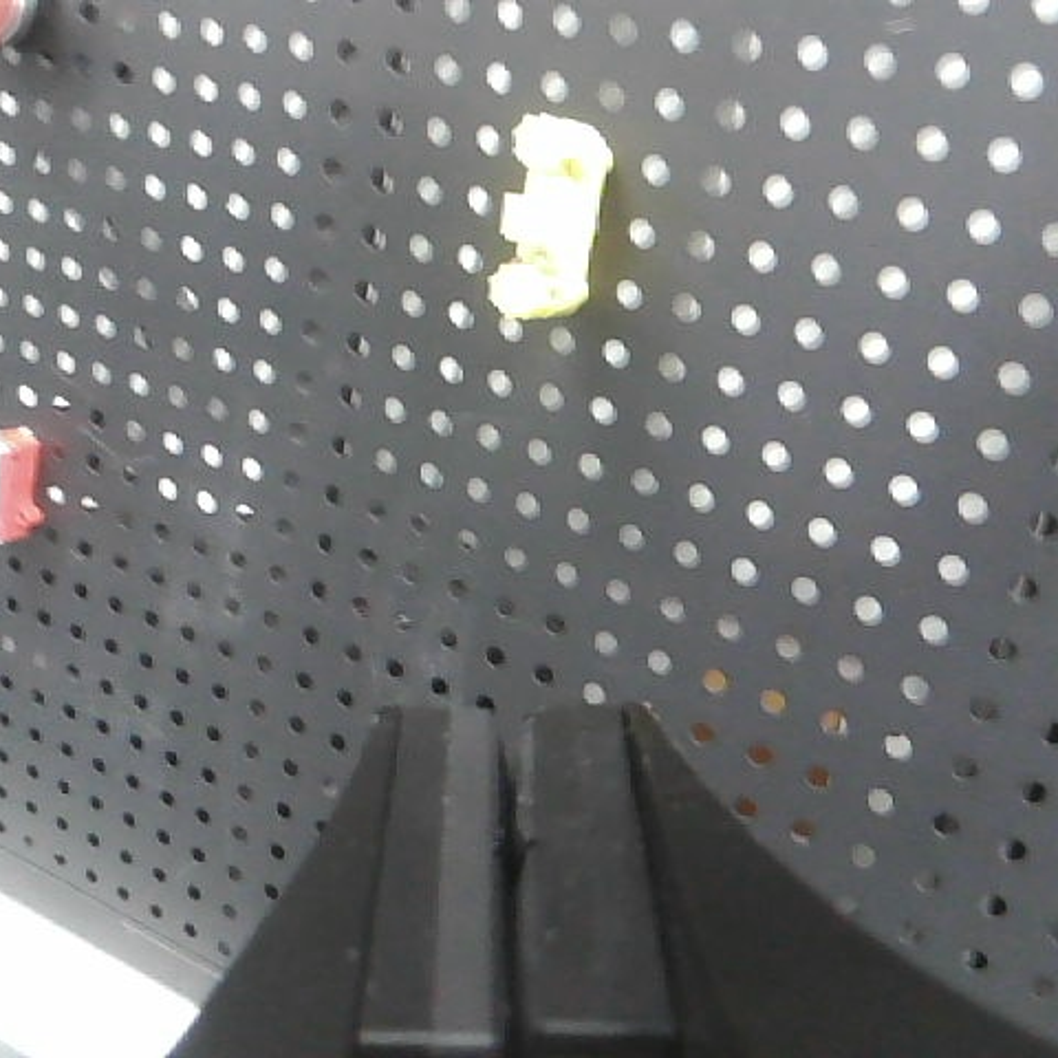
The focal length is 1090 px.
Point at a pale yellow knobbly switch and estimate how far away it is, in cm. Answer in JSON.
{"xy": [552, 219], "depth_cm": 27.3}
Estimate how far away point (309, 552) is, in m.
0.35
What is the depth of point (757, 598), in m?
0.29
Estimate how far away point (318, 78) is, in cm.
32.1
